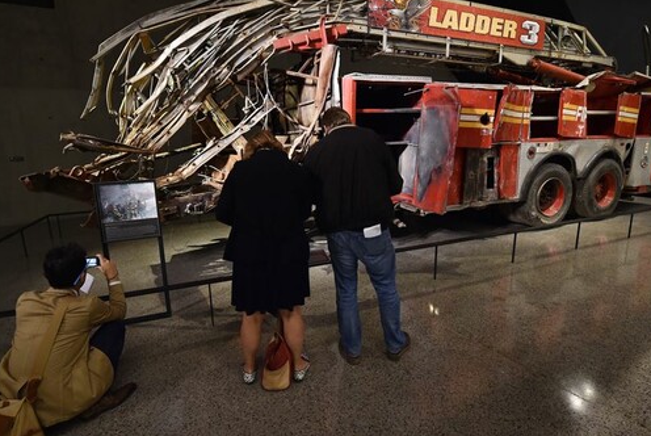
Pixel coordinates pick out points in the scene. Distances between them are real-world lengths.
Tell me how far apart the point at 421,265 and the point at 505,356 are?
2.04m

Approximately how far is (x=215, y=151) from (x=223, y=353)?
2.82 meters

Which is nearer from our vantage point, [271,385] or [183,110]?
[271,385]

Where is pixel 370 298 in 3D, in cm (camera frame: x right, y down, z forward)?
(44, 78, 398)

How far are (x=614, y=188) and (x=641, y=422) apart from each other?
587 centimetres

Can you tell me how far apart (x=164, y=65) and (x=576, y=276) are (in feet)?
18.2

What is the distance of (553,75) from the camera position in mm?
7361

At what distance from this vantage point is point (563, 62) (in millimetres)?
7930

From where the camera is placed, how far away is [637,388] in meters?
2.56

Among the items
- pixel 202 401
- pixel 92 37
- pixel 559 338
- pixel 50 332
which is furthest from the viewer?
pixel 92 37

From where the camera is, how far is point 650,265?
15.6ft

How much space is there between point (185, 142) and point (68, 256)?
7.40 meters

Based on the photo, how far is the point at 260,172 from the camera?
232cm

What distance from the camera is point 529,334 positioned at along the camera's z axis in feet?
10.7

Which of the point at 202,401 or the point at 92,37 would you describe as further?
the point at 92,37

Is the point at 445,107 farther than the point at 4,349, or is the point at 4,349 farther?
the point at 445,107

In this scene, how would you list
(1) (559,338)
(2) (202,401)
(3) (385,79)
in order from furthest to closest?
1. (3) (385,79)
2. (1) (559,338)
3. (2) (202,401)

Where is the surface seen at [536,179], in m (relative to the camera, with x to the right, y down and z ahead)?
(3.09, -0.57, 5.99)

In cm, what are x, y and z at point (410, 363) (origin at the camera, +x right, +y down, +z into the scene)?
(59, 102, 287)

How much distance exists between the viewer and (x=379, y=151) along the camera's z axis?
2610mm

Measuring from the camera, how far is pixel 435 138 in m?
5.05

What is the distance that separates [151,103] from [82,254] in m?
3.34

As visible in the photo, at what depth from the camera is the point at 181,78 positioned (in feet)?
17.5
